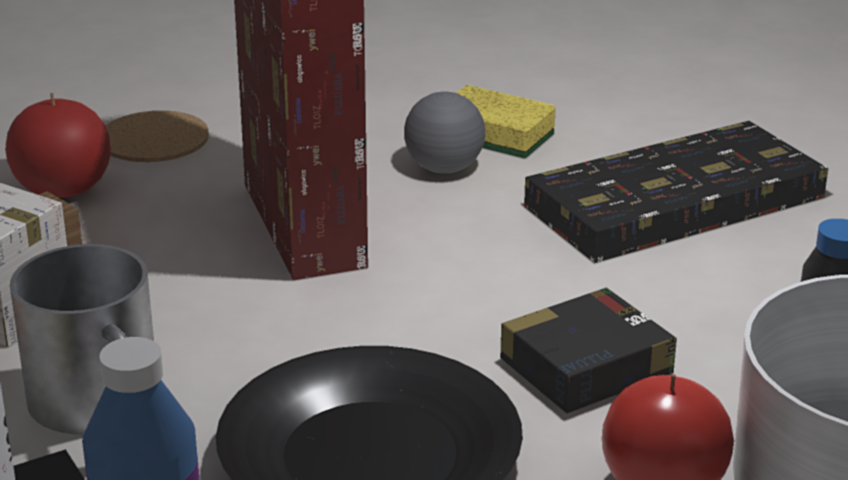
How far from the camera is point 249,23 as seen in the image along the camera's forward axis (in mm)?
1176

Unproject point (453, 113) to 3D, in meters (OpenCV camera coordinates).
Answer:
(0.024, -0.101, 1.280)

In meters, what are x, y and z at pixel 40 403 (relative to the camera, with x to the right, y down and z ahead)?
(-0.240, 0.102, 1.005)

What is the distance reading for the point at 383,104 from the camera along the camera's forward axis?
1.436 m

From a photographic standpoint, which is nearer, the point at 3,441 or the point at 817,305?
the point at 3,441

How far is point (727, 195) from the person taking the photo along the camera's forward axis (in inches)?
48.37

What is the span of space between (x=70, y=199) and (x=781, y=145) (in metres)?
0.574

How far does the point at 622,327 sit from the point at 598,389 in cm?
5.2

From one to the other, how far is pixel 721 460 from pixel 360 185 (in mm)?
356

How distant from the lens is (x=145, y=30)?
1.586m

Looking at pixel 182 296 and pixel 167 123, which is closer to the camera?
pixel 182 296

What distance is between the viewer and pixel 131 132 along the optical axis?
1375 mm

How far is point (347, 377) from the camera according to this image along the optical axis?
3.416ft

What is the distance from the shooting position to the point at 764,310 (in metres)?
0.965

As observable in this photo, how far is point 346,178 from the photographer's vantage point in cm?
114.2

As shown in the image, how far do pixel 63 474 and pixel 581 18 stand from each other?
855 mm

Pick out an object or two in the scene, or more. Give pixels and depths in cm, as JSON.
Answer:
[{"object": "coaster", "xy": [156, 136], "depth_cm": 136.9}, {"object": "bottle", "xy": [138, 420], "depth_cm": 79.0}]

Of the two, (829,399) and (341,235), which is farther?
(341,235)
